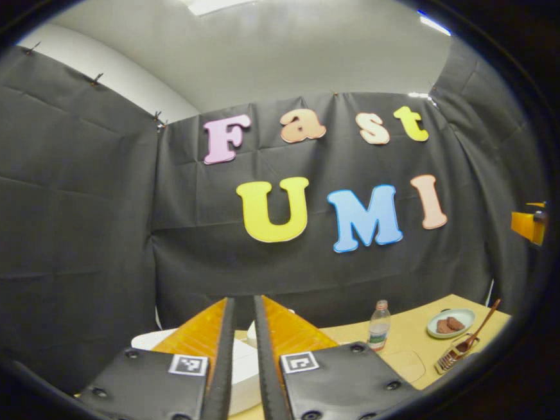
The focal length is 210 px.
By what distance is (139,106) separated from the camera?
40.09 inches

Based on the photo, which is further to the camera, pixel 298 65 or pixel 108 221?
pixel 298 65

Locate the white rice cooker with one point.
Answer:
[237,366]

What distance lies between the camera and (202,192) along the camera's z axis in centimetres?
104.6

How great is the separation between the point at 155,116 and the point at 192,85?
6.143 ft

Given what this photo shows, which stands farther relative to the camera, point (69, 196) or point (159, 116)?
point (159, 116)

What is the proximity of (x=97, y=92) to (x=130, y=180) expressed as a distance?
0.70 meters

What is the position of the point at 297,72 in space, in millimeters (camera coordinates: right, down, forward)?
(340, -2006, 2101)

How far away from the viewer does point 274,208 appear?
966mm

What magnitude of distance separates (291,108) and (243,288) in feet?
3.71

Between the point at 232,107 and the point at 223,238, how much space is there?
37.05 inches

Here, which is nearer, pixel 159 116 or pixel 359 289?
pixel 359 289

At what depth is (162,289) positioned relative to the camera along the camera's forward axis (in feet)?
3.10

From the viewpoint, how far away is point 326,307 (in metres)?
0.83

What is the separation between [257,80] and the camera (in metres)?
2.34

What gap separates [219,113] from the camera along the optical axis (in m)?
1.17

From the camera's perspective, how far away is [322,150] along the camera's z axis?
38.72 inches

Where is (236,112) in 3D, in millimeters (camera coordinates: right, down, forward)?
(-251, -705, 1140)
